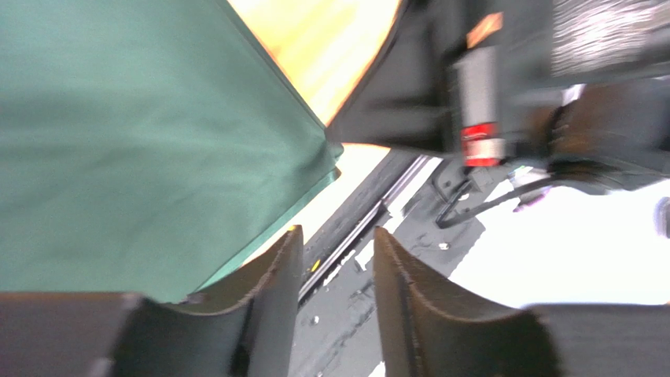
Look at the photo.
Distance of the point at 602,168 from the lens? In cm, please. Number only. -> 24.8
Find the distance between the point at 271,195 and the camera. In cm, please. Number only. -> 26.8
Identify whichever of the point at 514,135 and the point at 250,134 lies farther from the camera. -> point at 250,134
Is the point at 37,171 located more distant from the camera compared to the point at 279,321? Write 1 for yes and 0 for no. -> 1
